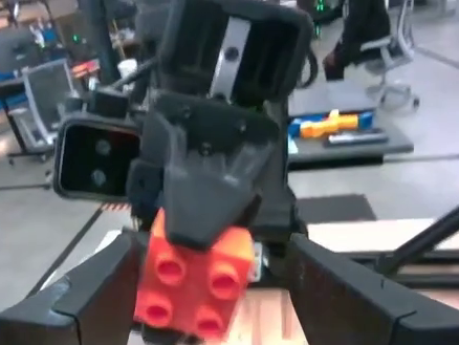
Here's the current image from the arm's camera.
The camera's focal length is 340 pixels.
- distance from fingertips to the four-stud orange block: 1.6 centimetres
